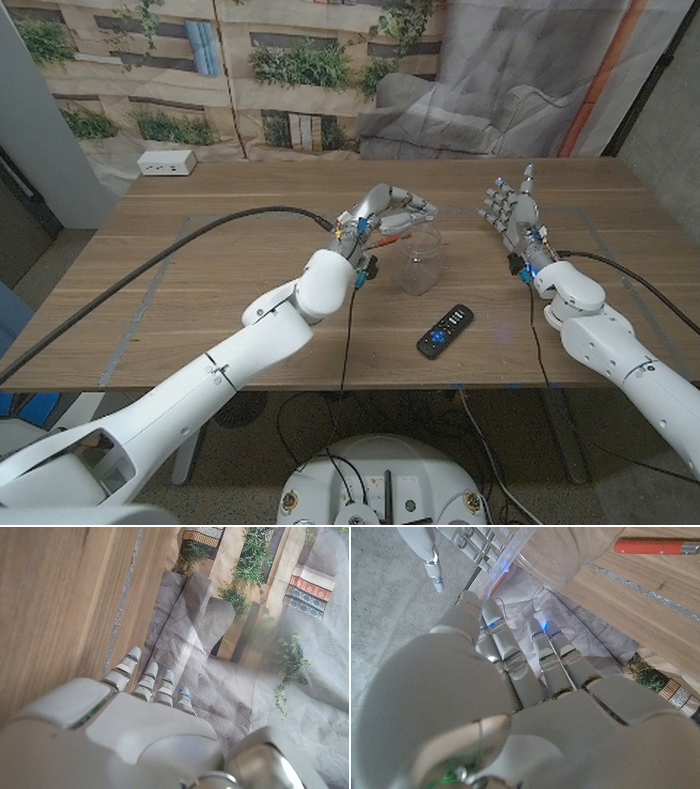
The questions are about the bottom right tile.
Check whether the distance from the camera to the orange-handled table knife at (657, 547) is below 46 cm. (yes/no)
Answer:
yes
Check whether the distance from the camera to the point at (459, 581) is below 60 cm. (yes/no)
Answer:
no
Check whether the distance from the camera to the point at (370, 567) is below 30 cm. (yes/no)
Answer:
no
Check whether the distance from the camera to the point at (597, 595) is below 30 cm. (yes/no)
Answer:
no
